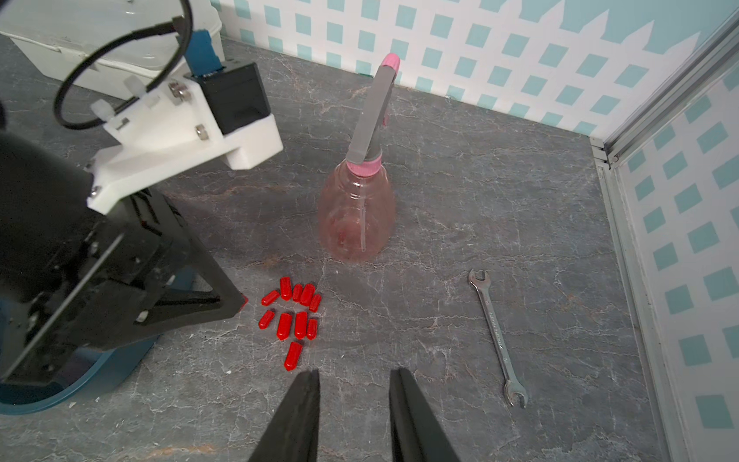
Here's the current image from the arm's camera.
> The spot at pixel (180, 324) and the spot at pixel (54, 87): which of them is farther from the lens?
the spot at pixel (54, 87)
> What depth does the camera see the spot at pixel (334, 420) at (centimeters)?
~27.3 centimetres
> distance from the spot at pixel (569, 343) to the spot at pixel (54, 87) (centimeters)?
~79.1 centimetres
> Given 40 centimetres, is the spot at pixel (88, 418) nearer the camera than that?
yes
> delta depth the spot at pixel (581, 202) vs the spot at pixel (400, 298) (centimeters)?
~12.1 centimetres
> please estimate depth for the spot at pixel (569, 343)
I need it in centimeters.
~34.6 centimetres
